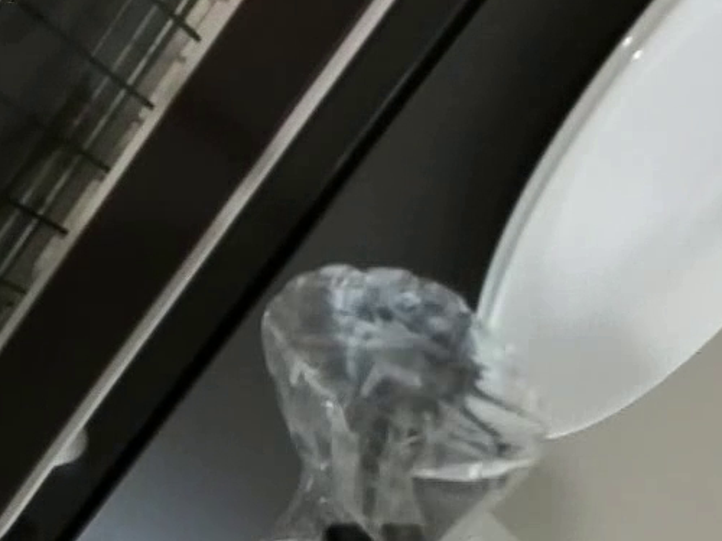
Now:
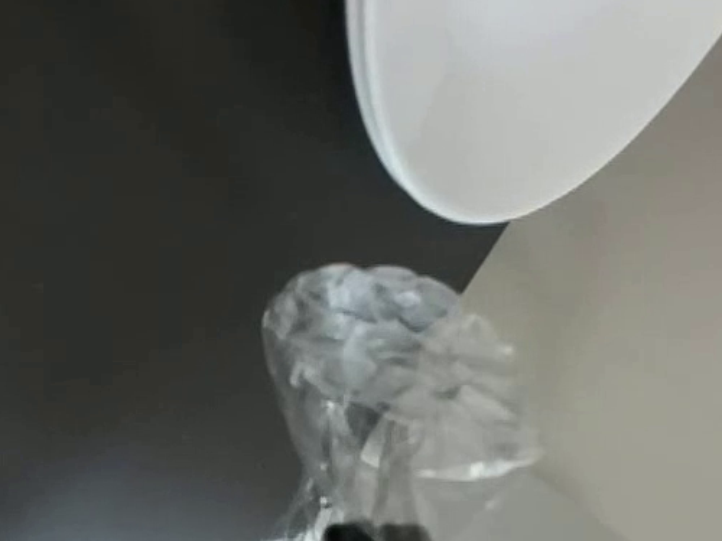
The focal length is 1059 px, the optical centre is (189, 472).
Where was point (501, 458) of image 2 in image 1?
moved
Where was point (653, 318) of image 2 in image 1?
[687, 441]
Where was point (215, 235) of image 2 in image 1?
hidden
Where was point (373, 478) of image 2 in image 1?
moved
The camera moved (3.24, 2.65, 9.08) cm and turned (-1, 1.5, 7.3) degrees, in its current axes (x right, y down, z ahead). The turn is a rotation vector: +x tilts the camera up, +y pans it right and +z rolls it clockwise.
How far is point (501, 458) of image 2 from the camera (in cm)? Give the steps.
In image 1: it moved, so can't triangulate
Depth by eye ≈ 16.4 cm
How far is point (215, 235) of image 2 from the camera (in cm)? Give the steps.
In image 1: hidden, so can't triangulate
Depth by eye ≈ 20.4 cm
